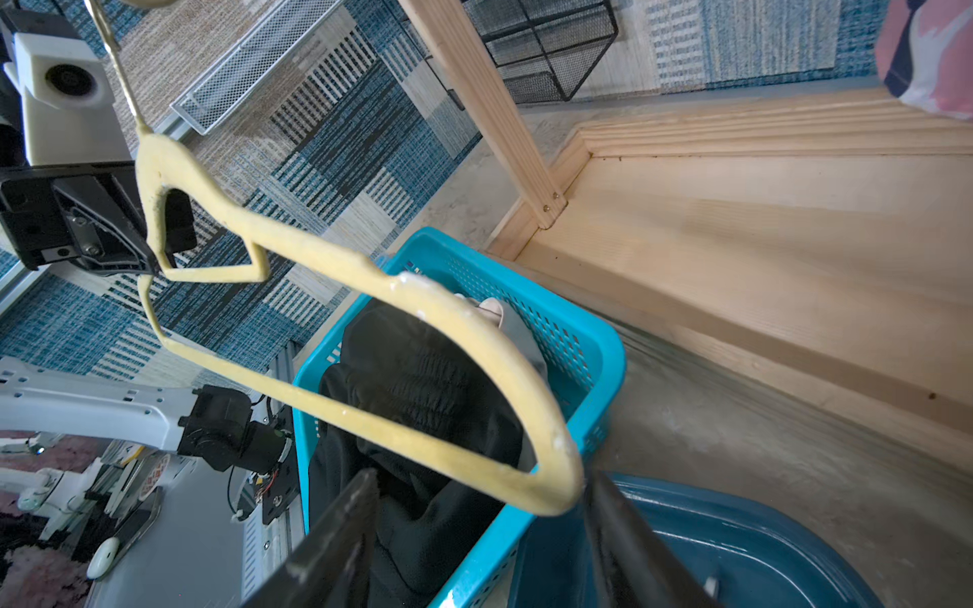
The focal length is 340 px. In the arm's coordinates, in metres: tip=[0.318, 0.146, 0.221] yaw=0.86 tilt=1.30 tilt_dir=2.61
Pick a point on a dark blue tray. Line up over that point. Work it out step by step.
Dark blue tray: at (731, 539)
Where the gripper would land: (658, 594)
Gap right in the picture ≈ 0.051 m
Gap up in the picture ≈ 0.020 m
Picture right, in the arm's axes = (cos(yaw), sin(yaw)) = (cos(0.86), sin(0.86)) = (0.652, 0.758)
Picture up, in the arm's axes = (-sin(yaw), cos(yaw)) = (-0.758, 0.652)
Move = gap right × picture right + gap up × picture up = 0.051 × (0.652, 0.758) + 0.020 × (-0.758, 0.652) = (0.018, 0.052) m
Target = tip + move = (0.318, 0.146) + (0.018, 0.052) = (0.336, 0.198) m
Length of the move = √(0.018² + 0.052²) = 0.055 m
Already lined up (within 0.02 m)? 0.055 ≥ 0.02, so no
